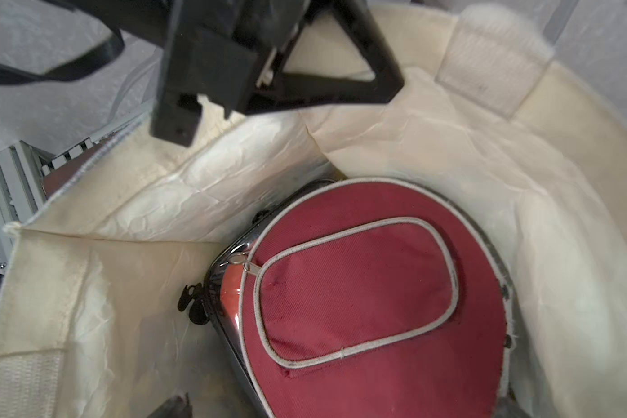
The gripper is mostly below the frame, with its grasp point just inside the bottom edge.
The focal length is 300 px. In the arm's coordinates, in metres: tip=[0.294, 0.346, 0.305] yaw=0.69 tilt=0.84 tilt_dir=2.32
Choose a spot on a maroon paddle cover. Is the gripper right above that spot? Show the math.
Maroon paddle cover: pixel (372, 315)
Spot straight below the gripper: (348, 386)
Gap right in the picture: about 0.018 m
Gap up in the picture: about 0.044 m
Picture right, in the arm's axes = (cos(yaw), sin(yaw)) = (cos(0.69), sin(0.69)) = (0.771, 0.637)
Picture up, in the arm's axes = (-sin(yaw), cos(yaw)) = (-0.637, 0.771)
Move = gap right * picture right + gap up * picture up = 0.018 * (0.771, 0.637) + 0.044 * (-0.637, 0.771) = (-0.014, 0.045) m
Goal = tip + move = (0.294, 0.346) + (-0.014, 0.045) = (0.280, 0.391) m
Length of the move = sqrt((-0.014)^2 + 0.045^2) = 0.047 m
Lined up (within 0.02 m)? 0.047 >= 0.02, so no
